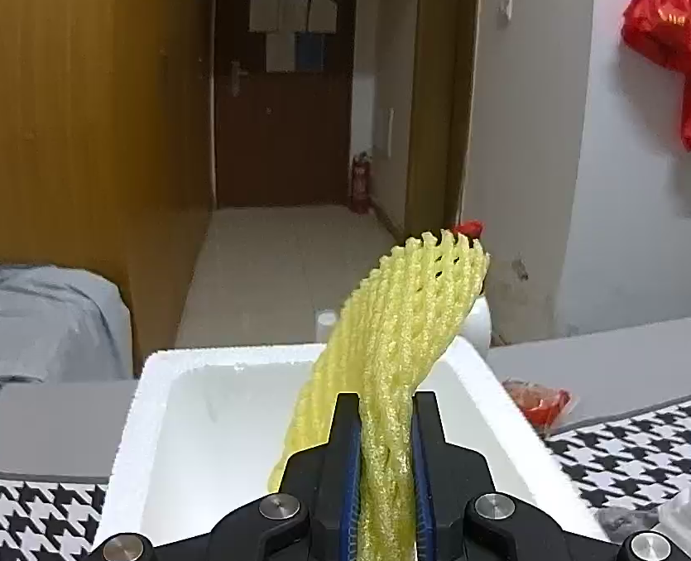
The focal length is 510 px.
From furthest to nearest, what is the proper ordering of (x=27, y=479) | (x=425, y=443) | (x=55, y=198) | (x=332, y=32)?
1. (x=332, y=32)
2. (x=55, y=198)
3. (x=27, y=479)
4. (x=425, y=443)

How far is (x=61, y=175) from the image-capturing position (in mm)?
1200

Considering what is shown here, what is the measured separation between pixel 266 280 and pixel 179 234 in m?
0.550

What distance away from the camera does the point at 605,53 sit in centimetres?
119.3

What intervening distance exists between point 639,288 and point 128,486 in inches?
67.66

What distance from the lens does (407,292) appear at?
0.450 ft

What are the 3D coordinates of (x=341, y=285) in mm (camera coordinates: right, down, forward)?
(-21, 24, 2606)

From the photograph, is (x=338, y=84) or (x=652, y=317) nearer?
(x=652, y=317)

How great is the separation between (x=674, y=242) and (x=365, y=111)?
2730mm

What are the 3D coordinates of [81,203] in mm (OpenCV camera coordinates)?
(-719, -204, 1243)

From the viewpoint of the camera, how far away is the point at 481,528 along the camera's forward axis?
0.073 meters

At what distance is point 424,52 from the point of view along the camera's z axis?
2.584 meters

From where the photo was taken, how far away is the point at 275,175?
3.824 m

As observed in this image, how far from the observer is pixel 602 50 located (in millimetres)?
1189

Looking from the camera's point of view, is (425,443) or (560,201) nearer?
(425,443)

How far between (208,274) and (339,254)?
78.4 cm

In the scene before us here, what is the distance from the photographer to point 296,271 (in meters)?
2.752
